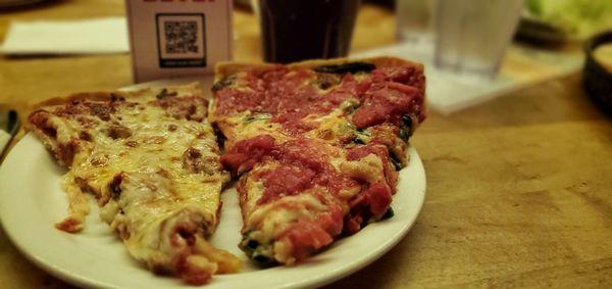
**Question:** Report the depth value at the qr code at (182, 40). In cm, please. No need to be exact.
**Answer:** 60cm

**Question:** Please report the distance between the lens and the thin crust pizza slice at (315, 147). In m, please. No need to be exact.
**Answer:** 0.49m

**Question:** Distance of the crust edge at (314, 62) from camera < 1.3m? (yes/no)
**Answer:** yes

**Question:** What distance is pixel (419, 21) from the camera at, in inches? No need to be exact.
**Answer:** 32in

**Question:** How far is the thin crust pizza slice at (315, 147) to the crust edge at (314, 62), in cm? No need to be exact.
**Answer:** 10cm

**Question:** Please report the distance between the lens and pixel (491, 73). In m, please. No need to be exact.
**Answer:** 0.74m

